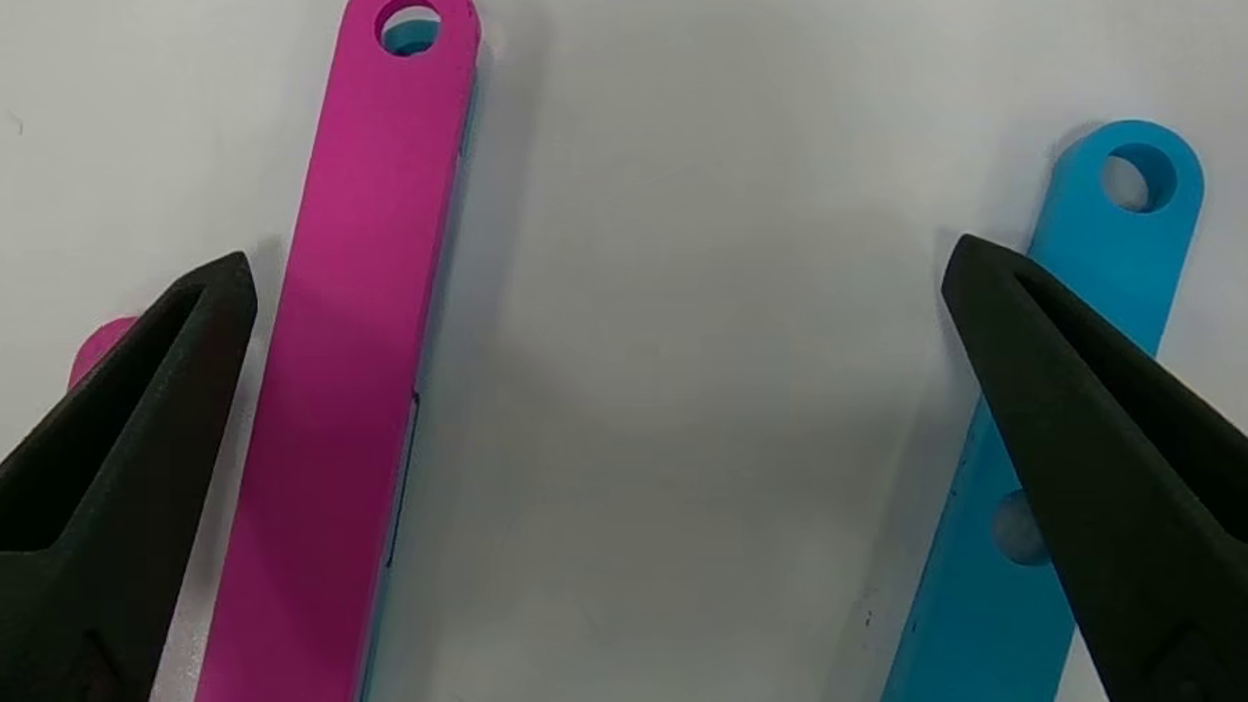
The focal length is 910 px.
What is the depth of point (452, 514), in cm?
13.1
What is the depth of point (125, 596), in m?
0.088
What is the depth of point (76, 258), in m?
0.141
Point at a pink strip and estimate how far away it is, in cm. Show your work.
Position in the image: (280, 677)
Endpoints: (266, 369), (410, 400)
Size in pixels = √((410 - 266)² + (400 - 369)²) = 147 px
Actual size ≈ 2.0 cm
Distance = focal length · actual size / size in pixels = 910 · 2.0 / 147 = 12.4 cm
